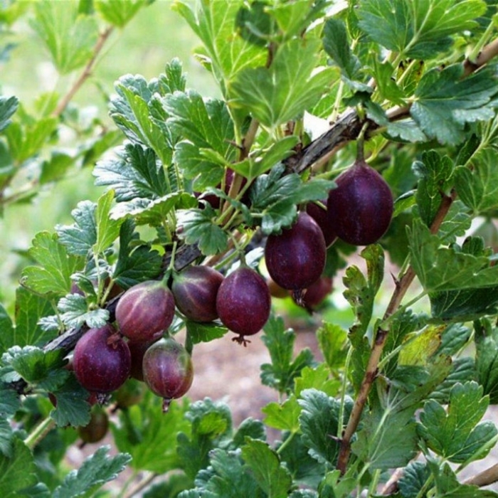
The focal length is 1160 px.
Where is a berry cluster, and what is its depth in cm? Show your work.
Pixel: (231, 291)
Endpoints: (82, 383), (391, 195)
Span in pixels = sqrt((391 - 82)**2 + (383 - 195)**2) = 362 px
Actual span ~ 10.7 cm
Distance = focal length * actual span / span in pixels = 1160 * 10.7 / 362 = 34.3 cm
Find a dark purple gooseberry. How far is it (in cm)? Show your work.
Pixel: (360, 205)
Endpoints: (358, 245), (362, 161)
Span in pixels = sqrt((362 - 358)**2 + (245 - 161)**2) = 84 px
Actual span ~ 2.5 cm
Distance = focal length * actual span / span in pixels = 1160 * 2.5 / 84 = 34.5 cm
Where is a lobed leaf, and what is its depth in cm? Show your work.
Pixel: (282, 84)
Endpoints: (235, 107), (332, 67)
Span in pixels = sqrt((332 - 235)**2 + (107 - 67)**2) = 105 px
Actual span ~ 2.8 cm
Distance = focal length * actual span / span in pixels = 1160 * 2.8 / 105 = 30.9 cm
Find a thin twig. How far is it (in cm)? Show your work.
Pixel: (382, 342)
Endpoints: (337, 468), (452, 191)
Span in pixels = sqrt((452 - 337)**2 + (468 - 191)**2) = 300 px
Actual span ~ 9.0 cm
Distance = focal length * actual span / span in pixels = 1160 * 9.0 / 300 = 34.8 cm
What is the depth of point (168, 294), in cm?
33.7
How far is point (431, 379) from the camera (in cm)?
34.1
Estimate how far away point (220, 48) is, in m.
0.317
